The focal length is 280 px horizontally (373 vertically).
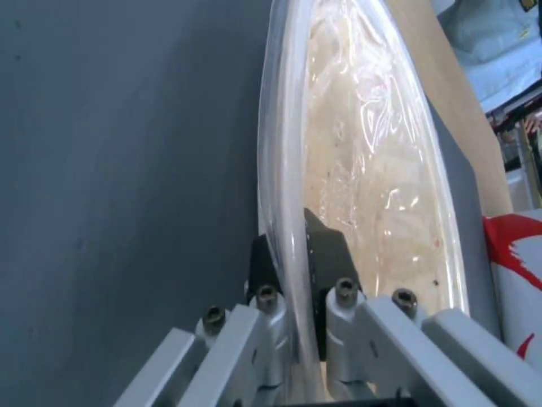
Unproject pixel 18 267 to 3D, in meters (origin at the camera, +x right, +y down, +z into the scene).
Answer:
(-0.081, 0.014, 0.087)

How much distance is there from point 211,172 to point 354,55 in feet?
0.360

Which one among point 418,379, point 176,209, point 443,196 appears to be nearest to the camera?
point 418,379

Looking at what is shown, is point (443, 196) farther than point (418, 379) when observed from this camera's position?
Yes

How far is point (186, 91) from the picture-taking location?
0.139 metres

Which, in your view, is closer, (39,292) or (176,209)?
(39,292)

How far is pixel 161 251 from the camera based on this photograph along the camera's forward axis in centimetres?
11.8

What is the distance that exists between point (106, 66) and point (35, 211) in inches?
2.04

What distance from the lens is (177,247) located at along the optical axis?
12.3 cm

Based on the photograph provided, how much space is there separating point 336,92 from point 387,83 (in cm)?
3.5

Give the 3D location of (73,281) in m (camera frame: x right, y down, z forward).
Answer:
(-0.069, 0.019, 0.096)

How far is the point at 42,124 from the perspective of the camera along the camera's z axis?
9.7cm

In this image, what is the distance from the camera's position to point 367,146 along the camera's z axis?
0.186m

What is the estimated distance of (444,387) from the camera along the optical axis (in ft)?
0.199

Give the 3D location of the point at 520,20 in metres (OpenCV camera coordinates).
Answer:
(0.729, -0.418, 0.797)

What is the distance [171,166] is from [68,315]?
59mm

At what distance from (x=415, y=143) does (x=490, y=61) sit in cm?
94.2

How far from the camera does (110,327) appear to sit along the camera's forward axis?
0.101 m

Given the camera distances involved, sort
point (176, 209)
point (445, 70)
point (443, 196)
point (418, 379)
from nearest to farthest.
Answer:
point (418, 379), point (176, 209), point (443, 196), point (445, 70)

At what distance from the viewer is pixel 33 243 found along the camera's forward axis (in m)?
0.091

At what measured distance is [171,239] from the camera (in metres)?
0.122

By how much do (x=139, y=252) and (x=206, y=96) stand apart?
0.071 m

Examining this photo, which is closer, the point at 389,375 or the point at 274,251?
the point at 389,375
